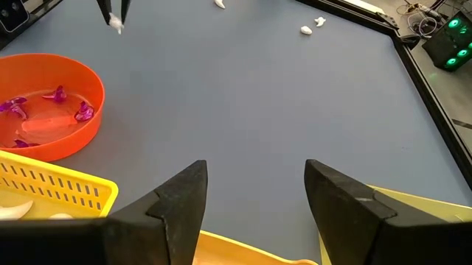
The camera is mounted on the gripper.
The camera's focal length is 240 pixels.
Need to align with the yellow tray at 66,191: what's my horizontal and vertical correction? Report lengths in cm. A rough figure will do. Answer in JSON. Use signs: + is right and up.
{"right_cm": -15, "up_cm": -6}
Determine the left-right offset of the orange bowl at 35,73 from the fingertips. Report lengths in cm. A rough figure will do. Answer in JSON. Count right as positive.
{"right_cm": -23}
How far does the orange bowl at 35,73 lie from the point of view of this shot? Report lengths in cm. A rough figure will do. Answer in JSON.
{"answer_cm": 26}
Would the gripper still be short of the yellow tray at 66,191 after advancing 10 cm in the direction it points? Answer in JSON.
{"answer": false}
